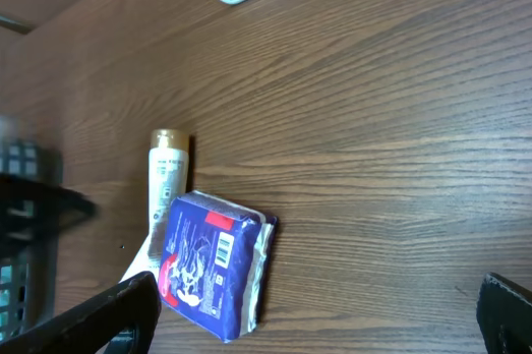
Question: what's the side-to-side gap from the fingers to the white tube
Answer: left by 185 millimeters

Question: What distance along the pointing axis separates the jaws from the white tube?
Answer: 309 millimeters

